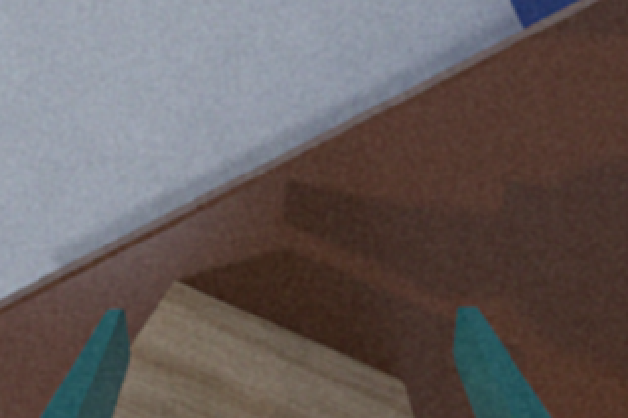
**Question:** What left/right and up/down correction puts the surface at <609, 50> dead ahead of the jaws?
**Answer:** 9.6 cm right; 3.9 cm up

**Question:** Which way to the surface at <12, 304> from the tool tip, left or right?
**Answer:** left

**Question:** Along the tool's pointing axis, how far past the tip is the surface at <12, 304>?
**Answer:** 6.7 cm

**Question:** how much further forward from fingertips to the surface at <609, 50>
**Answer:** 7.9 cm

